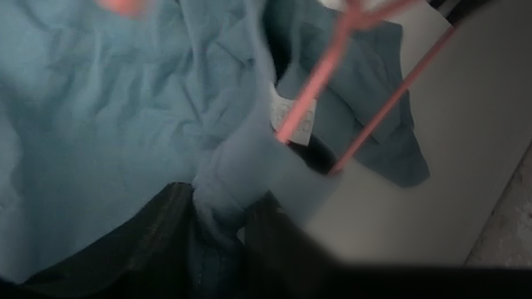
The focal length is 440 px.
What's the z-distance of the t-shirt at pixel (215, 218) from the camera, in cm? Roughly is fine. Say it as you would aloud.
thirteen centimetres

